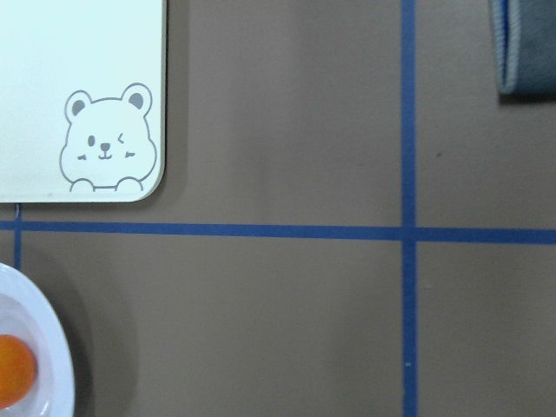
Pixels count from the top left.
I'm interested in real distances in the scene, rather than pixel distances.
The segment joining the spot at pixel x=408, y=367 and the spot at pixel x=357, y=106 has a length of 7.7in.
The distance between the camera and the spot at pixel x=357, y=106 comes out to 12.0in.
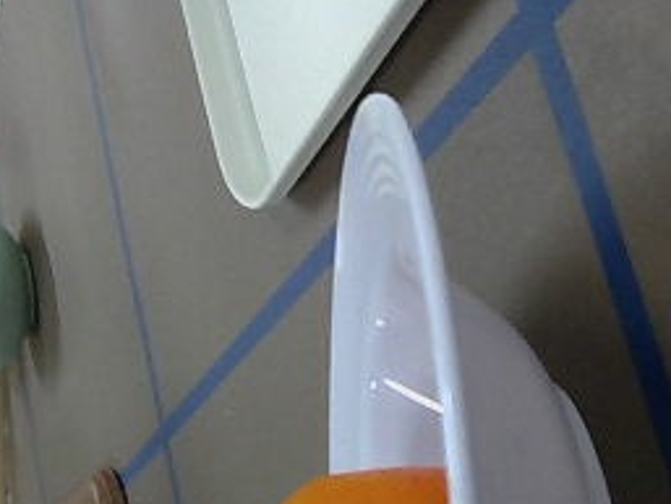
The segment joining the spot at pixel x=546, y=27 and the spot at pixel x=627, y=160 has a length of 1.6in.
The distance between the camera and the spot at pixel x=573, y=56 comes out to 10.6in.
